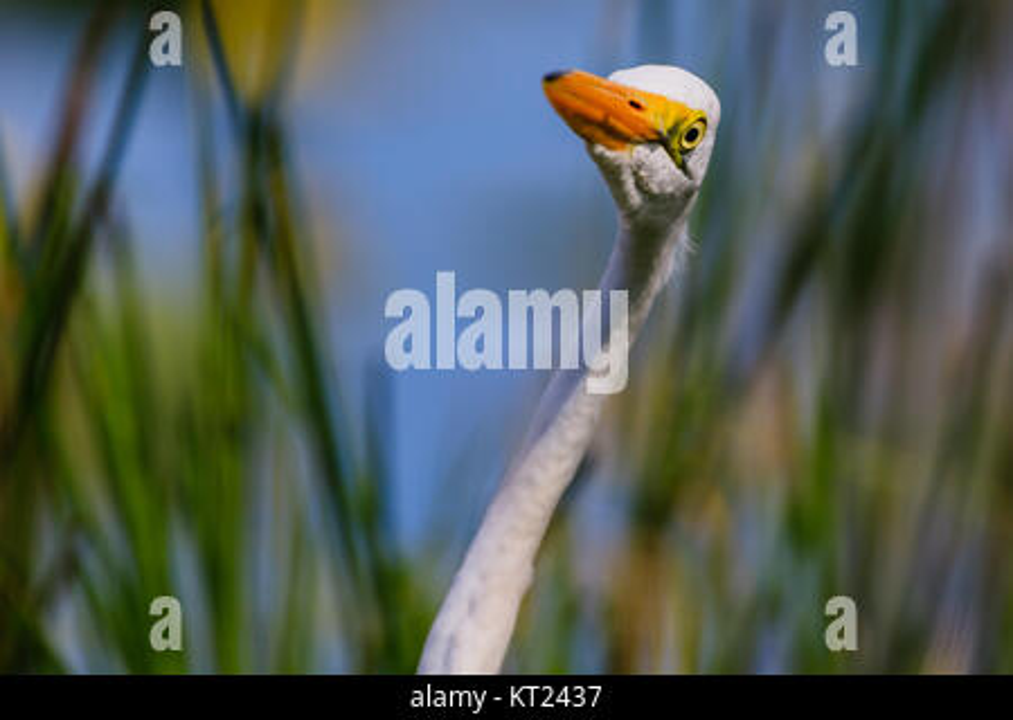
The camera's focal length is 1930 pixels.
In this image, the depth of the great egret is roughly 0.73 metres.
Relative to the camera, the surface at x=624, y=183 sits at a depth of 0.71 metres.
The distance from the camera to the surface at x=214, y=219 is 0.83 metres.
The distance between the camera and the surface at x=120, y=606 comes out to 0.80 metres.
